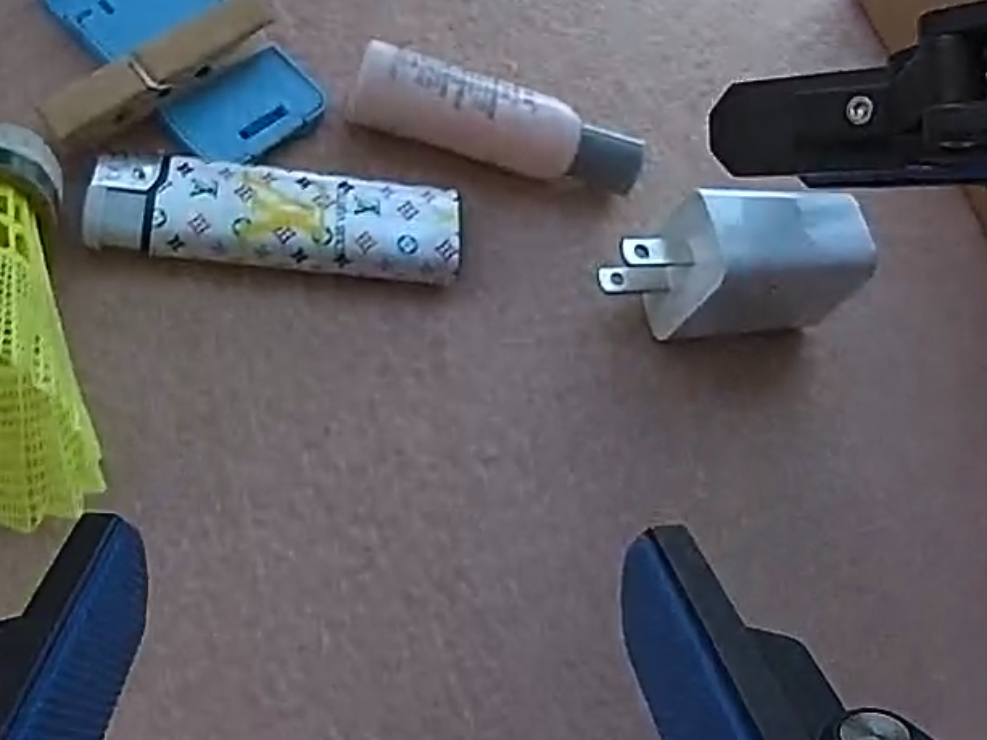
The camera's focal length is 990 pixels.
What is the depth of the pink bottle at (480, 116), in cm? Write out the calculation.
Physical span ≈ 7.1 cm
Endpoints: (356, 78), (641, 166)
Span in pixels = √((641 − 356)² + (166 − 78)²) = 298 px
Distance = focal length × physical span / span in pixels = 990 × 7.1 / 298 = 23.6 cm
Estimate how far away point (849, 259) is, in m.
0.208
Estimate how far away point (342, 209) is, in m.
0.212
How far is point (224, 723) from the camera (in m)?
0.167
